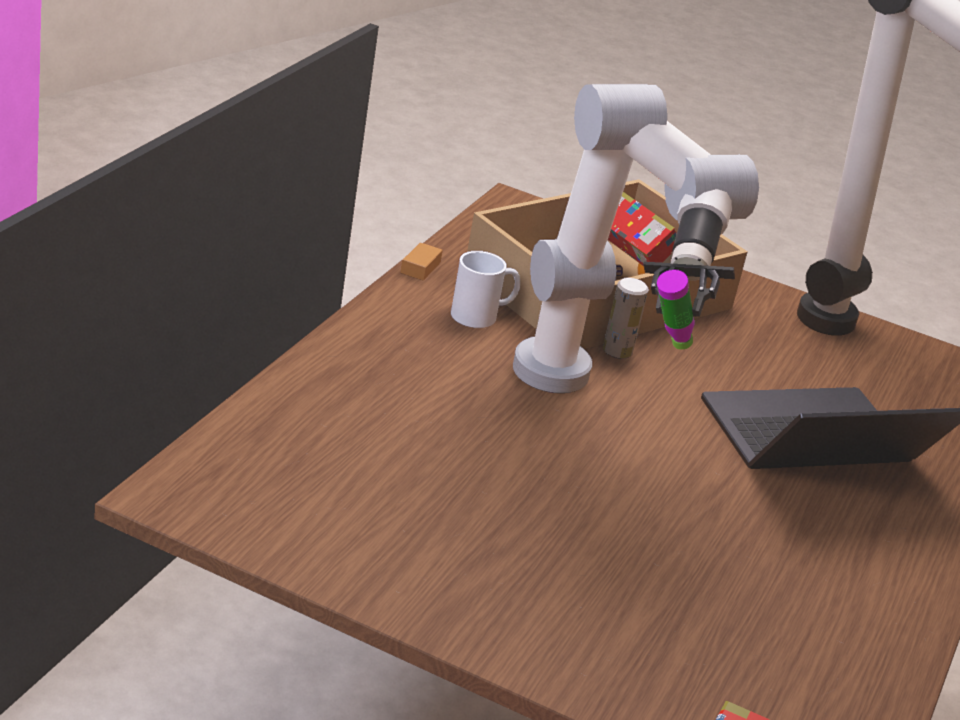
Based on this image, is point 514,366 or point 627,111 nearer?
point 627,111

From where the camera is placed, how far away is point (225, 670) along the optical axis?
313.9cm

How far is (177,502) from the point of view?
2.347m

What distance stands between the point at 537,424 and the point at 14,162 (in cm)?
186.6

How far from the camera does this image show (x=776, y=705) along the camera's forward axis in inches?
86.14

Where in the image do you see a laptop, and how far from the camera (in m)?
(823, 431), 2.549 m

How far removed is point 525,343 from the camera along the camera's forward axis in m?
2.795

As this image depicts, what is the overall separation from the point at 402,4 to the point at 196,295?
331.5cm

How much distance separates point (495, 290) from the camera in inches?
112.43

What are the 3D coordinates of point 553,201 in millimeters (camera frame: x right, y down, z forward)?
(135, -291, 3082)

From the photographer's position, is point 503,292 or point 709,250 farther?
point 503,292

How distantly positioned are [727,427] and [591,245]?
0.381 m

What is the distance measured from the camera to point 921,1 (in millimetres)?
2759

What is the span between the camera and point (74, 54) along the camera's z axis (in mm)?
5111

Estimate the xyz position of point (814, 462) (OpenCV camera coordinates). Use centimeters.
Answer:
(53.3, 16.3, 267.1)

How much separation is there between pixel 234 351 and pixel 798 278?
2131 mm

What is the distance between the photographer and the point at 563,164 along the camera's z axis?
5286 mm

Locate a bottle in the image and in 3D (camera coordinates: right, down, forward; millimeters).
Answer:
[676, 307], at (273, -73, 2333)

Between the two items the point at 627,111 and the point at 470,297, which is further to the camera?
the point at 470,297
